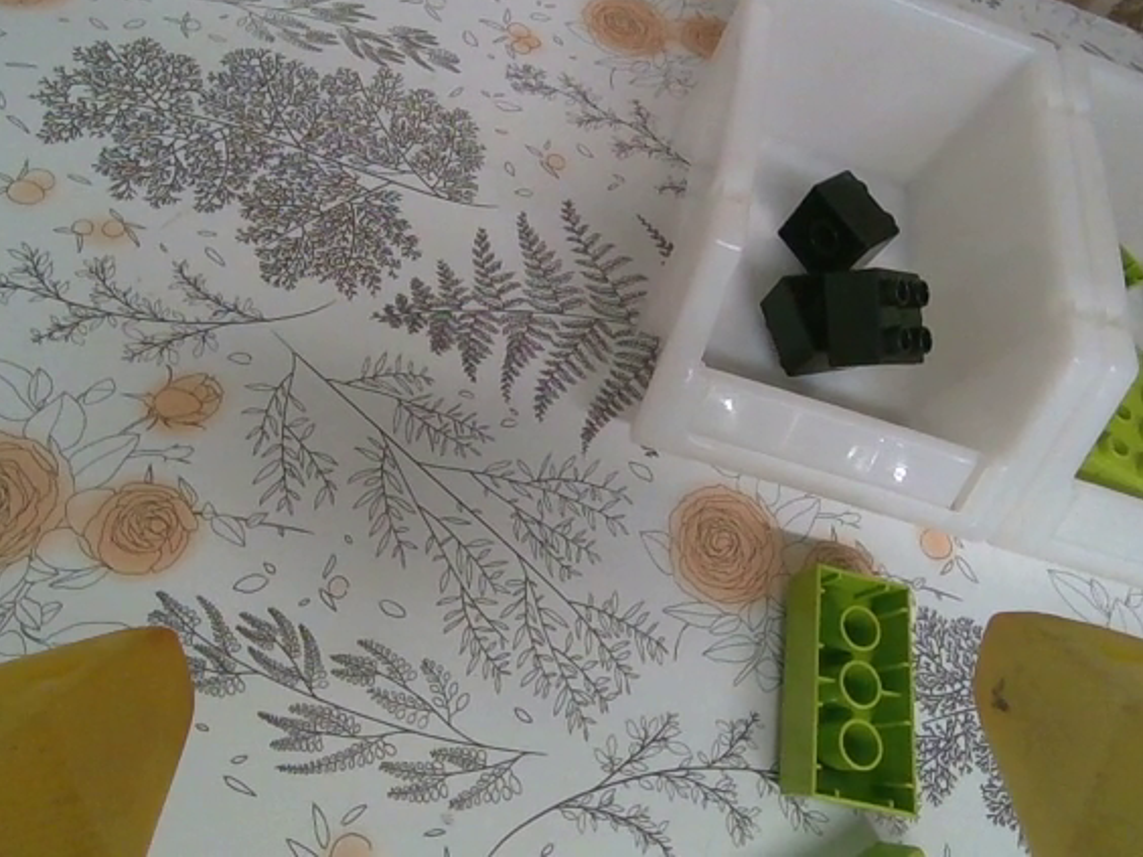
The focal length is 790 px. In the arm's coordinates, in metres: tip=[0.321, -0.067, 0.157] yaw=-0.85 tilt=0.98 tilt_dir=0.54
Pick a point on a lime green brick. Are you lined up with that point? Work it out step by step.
Lime green brick: pixel (1129, 456)
Going straight down, the gripper lands at: (445, 743)
Gap right in the picture ~ 0.235 m
Gap up in the picture ~ 0.092 m
Picture right, in the arm's axes = (cos(yaw), sin(yaw)) = (cos(-0.85), sin(-0.85)) = (0.660, -0.751)
Picture up, in the arm's axes = (-sin(yaw), cos(yaw)) = (0.751, 0.660)
Move = gap right * picture right + gap up * picture up = 0.235 * (0.660, -0.751) + 0.092 * (0.751, 0.660) = (0.224, -0.116) m
Target = tip + move = (0.321, -0.067) + (0.224, -0.116) = (0.545, -0.183) m
Length of the move = sqrt(0.224**2 + (-0.116)**2) = 0.252 m
Lined up (within 0.02 m)? 0.252 >= 0.02, so no
